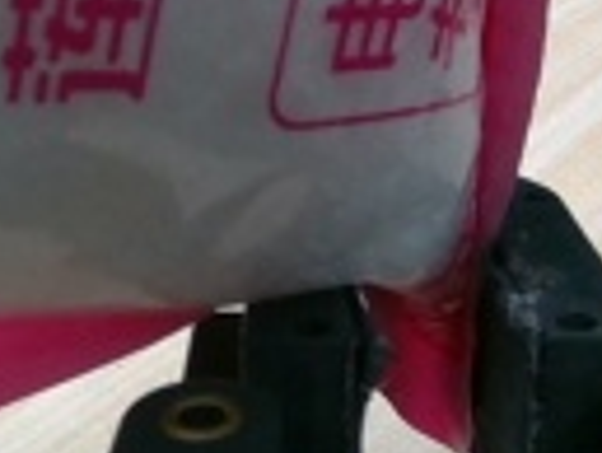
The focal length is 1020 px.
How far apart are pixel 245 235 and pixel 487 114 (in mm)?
24

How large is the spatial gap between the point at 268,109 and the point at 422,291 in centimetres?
2.8

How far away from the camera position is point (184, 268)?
0.236 feet

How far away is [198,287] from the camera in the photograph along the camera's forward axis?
0.074 meters

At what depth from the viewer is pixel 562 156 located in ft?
0.828

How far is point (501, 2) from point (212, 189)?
2.8 centimetres

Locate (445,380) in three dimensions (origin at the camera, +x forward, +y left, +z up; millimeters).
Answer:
(94, -13, -14)

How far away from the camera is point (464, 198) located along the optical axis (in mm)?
84

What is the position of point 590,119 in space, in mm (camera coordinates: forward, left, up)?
(266, -77, 29)

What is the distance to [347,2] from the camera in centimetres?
6.6

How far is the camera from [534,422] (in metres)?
0.078

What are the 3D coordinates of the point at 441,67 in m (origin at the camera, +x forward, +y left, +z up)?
(0.074, -0.010, 0.012)

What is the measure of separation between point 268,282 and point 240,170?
0.040 feet

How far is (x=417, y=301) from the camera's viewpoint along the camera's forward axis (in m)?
0.089

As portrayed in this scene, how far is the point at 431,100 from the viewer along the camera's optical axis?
74 millimetres

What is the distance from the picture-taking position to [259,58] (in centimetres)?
6.4
